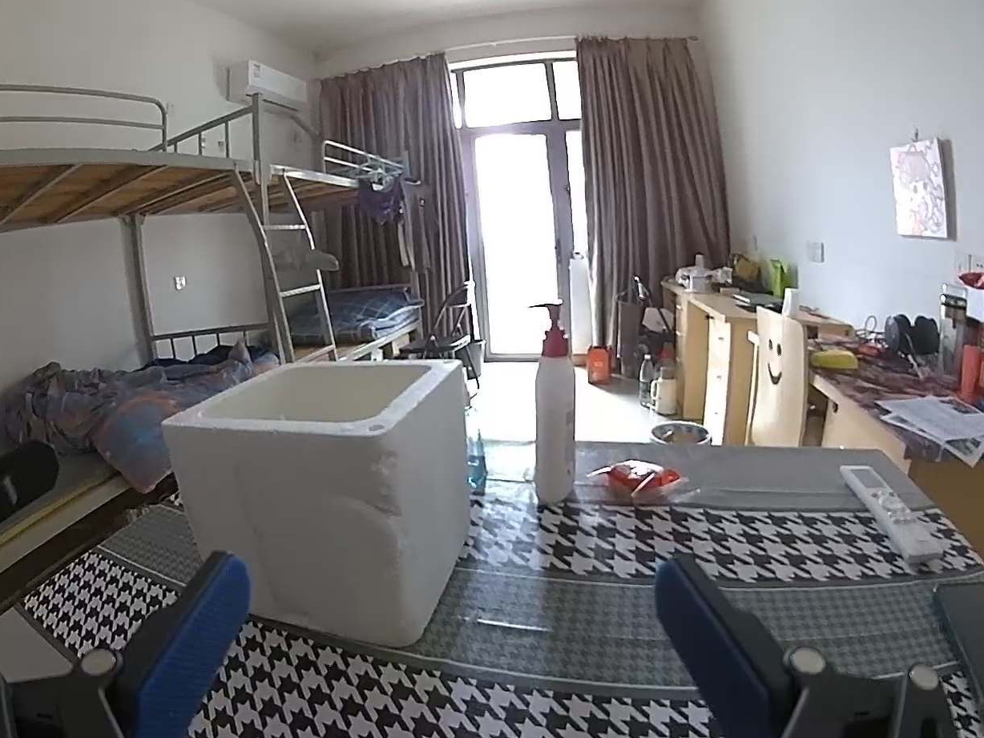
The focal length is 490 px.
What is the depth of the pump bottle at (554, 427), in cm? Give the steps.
True size: about 19.6 cm
Endpoints: (554, 503), (556, 305)
Size in pixels = sqrt((556 - 554)^2 + (503 - 305)^2) = 198 px
Depth = focal length * true size / size in pixels = 490 * 19.6 / 198 = 48.5 cm
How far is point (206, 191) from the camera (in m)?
2.097
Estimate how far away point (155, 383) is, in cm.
153.6
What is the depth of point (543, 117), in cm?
346.4
